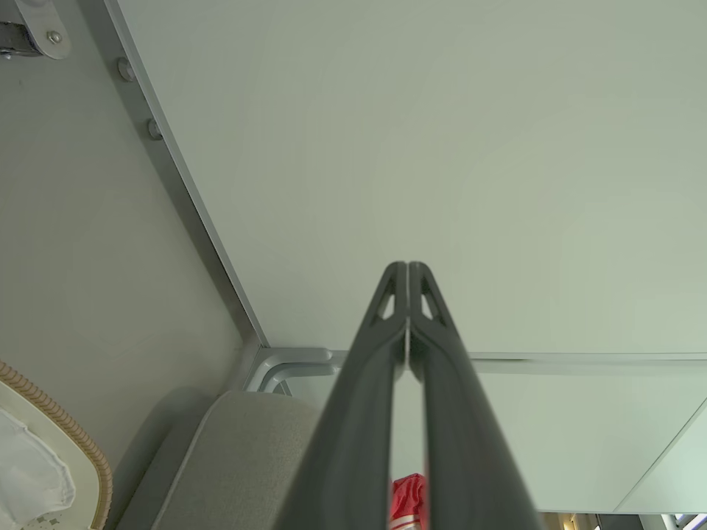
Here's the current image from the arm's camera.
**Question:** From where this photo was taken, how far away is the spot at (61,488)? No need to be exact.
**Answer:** 41 centimeters

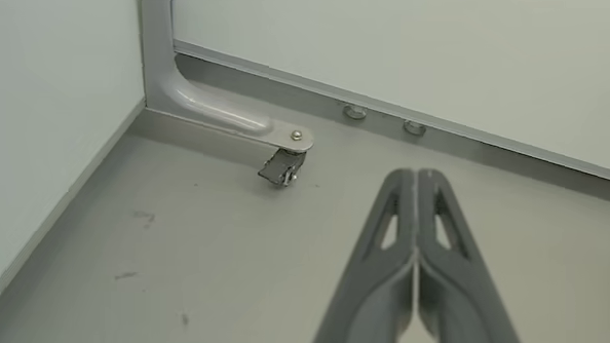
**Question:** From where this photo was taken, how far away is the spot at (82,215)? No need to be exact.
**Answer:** 63 centimeters

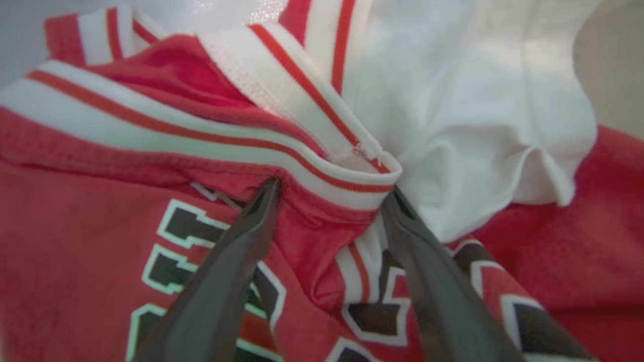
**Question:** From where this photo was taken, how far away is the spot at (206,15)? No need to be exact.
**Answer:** 10 centimeters

